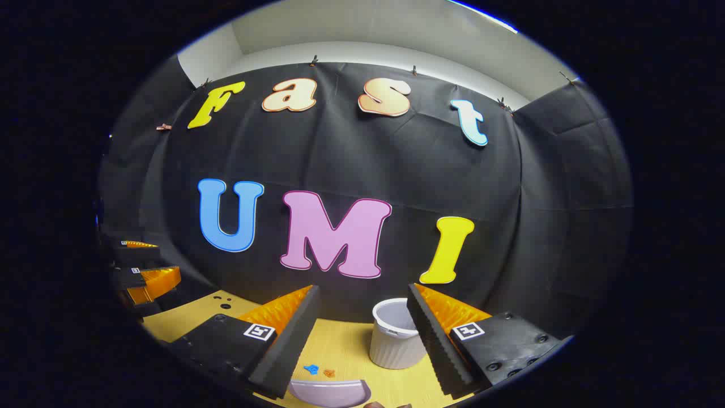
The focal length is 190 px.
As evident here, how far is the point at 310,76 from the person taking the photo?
1.662ft

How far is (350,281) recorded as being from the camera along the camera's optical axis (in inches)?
23.13

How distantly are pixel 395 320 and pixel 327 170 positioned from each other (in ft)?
1.891

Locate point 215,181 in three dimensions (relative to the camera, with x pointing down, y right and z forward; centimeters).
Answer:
(-11.6, -56.1, 51.2)

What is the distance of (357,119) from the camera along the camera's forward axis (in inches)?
20.43

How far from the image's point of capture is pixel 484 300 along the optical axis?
0.627 m

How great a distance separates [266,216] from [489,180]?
816 mm

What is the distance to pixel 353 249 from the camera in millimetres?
566

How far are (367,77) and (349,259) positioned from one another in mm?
749

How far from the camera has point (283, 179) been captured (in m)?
0.534

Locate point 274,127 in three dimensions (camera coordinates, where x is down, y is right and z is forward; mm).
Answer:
(-316, -304, 512)

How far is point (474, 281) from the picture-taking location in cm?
61.0

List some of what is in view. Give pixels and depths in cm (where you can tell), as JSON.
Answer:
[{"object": "bin", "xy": [396, 336], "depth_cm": 31.1}, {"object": "table", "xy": [340, 345]}, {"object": "dustpan", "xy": [330, 392]}]

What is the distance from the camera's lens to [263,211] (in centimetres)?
54.7

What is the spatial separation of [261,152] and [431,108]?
2.030 ft
